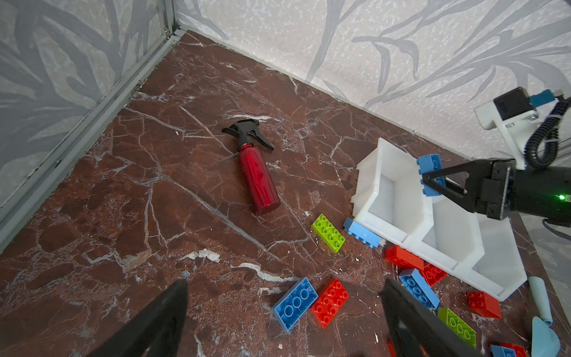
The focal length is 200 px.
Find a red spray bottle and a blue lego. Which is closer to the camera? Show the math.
Red spray bottle: at (244, 130), depth ≈ 38.8 cm
Blue lego: at (300, 298), depth ≈ 30.1 cm
Depths: 30.1 < 38.8
Closer: blue lego
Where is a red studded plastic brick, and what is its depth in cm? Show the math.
Pixel: (334, 295)
Edge pixels: (319, 296), (338, 309)
Size in pixels = √((338 − 319)² + (309 − 296)²) = 23 px
Real size ≈ 3.7 cm
Distance = focal length × real size / size in pixels = 200 × 3.7 / 23 = 32.2 cm
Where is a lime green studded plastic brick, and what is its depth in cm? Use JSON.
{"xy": [322, 226], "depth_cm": 37.6}
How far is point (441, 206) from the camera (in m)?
0.493
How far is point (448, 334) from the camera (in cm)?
6.1
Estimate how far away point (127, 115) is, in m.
0.352
